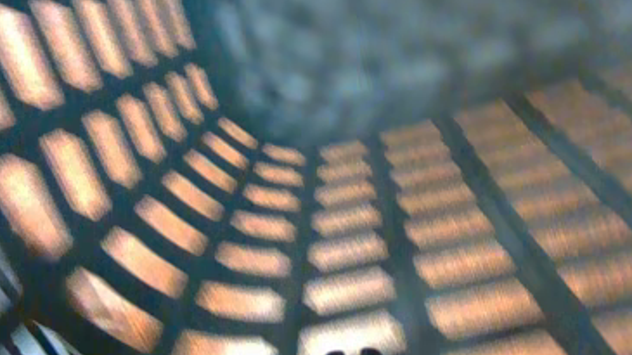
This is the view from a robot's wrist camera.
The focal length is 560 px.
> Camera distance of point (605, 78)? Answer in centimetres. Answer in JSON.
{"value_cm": 27.2}
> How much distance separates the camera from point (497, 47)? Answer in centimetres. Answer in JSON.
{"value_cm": 28.0}
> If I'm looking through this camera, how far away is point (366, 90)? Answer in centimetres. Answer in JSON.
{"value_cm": 29.1}
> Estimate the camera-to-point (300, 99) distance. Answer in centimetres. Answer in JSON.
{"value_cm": 29.6}
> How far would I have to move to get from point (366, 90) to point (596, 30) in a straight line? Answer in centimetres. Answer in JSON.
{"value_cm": 12.1}
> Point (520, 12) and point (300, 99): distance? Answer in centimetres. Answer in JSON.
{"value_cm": 12.0}
